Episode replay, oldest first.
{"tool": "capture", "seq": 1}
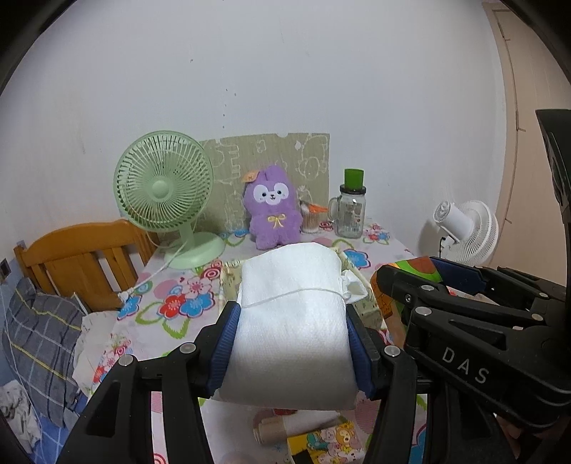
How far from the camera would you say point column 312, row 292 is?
about 4.0 inches

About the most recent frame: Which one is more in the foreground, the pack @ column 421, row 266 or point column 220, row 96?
the pack @ column 421, row 266

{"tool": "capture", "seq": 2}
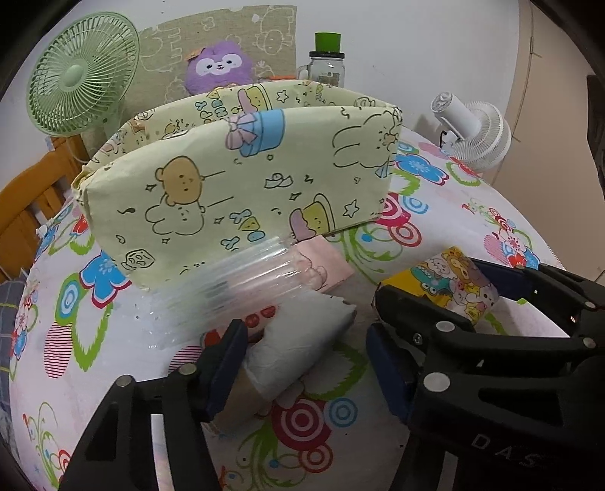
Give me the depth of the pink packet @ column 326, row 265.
about 5.9 inches

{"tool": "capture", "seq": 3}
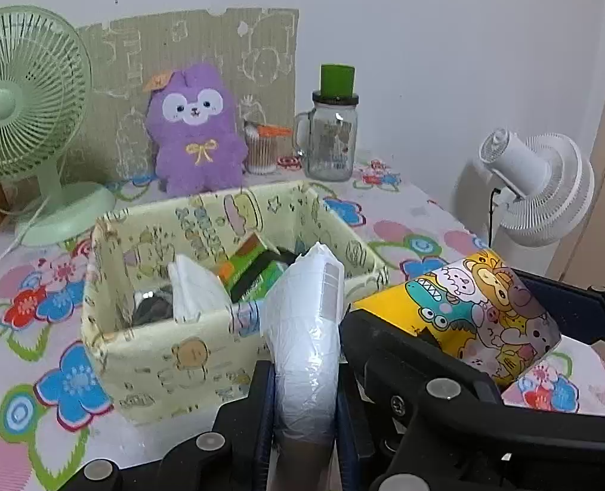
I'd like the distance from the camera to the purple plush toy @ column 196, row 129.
about 19.3 inches

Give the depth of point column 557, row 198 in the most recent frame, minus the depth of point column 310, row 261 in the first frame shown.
20.8 inches

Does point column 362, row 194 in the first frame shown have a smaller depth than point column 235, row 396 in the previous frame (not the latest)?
no

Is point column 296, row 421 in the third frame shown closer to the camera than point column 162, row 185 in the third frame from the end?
yes

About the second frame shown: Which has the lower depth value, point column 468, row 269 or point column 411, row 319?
point column 411, row 319

